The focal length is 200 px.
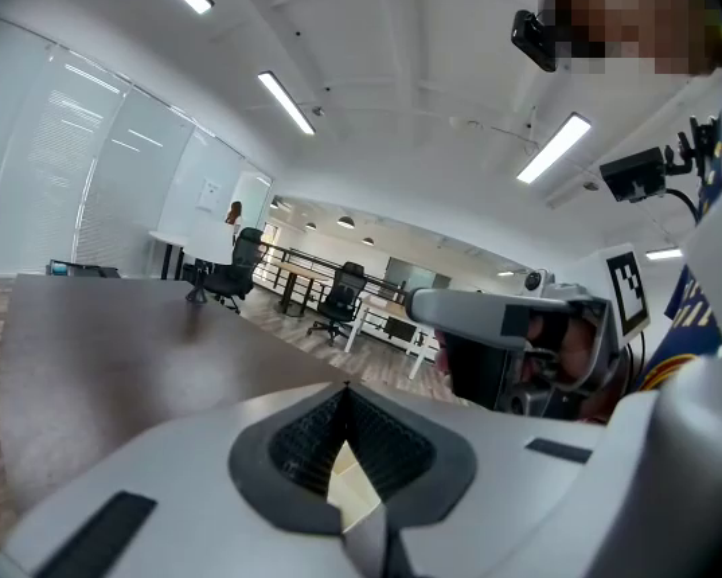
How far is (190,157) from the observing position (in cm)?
198.1

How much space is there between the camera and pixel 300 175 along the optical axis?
383.4 cm

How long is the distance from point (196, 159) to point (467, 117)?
13.027ft

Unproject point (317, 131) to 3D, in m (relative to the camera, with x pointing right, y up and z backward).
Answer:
(-0.822, 3.213, -3.417)

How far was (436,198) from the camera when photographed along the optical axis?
337.7 cm

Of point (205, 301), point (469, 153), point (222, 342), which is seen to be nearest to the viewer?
point (222, 342)

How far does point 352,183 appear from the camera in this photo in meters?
3.63

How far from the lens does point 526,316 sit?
101 mm

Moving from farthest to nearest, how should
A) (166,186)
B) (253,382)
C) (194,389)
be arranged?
(166,186)
(253,382)
(194,389)

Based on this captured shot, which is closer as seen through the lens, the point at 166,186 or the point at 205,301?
the point at 205,301

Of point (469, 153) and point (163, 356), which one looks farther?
point (469, 153)

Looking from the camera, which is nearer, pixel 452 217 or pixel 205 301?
pixel 205 301

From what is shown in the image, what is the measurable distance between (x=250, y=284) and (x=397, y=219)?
265.6 cm

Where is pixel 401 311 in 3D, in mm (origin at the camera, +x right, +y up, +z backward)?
(573, -315, -2850)

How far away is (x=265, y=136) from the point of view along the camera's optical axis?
3.05 metres

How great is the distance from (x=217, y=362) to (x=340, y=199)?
3769 millimetres

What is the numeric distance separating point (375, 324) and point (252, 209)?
3.39 metres

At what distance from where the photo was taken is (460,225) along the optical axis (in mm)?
3340

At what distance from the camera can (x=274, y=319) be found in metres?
2.80

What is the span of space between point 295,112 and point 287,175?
6.402 feet

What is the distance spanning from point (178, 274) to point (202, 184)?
142.9 cm

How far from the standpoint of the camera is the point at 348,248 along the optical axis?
6.09m

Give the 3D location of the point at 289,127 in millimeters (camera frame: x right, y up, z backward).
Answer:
(-1355, 3215, -3202)
